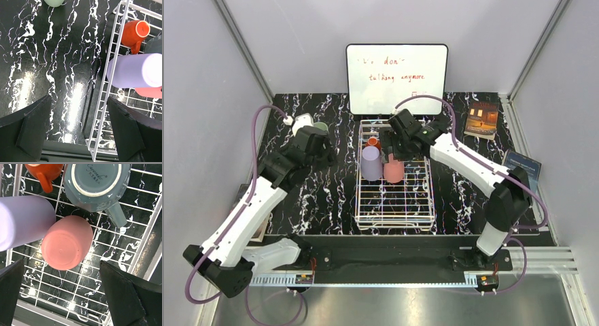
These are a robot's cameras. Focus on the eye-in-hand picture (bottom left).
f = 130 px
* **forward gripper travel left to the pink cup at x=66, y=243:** 22 mm.
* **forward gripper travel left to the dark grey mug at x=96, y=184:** 49 mm.
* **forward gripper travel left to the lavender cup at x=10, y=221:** 30 mm.
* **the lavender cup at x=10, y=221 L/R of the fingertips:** Left.
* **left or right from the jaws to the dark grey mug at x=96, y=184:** Right.
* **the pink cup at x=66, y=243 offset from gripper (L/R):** 6 mm right.
